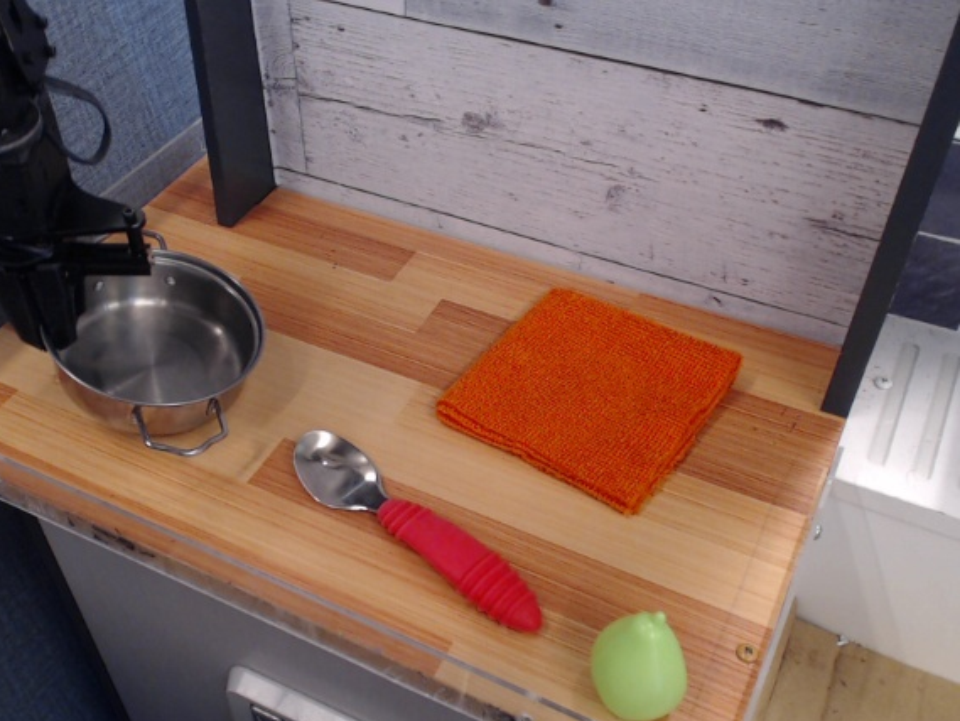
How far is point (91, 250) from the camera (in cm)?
44.5
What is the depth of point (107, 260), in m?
0.44
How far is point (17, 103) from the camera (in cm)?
38.8
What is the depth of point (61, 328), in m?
0.46
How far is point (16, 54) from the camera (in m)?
0.37
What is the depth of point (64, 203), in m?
0.44
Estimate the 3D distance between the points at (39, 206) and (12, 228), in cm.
1.7
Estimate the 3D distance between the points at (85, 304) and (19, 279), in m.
0.04
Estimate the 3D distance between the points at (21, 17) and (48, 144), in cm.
6.2
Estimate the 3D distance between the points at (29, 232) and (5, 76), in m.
0.07
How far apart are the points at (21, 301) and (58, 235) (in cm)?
4.2
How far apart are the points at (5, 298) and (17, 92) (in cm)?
9.6
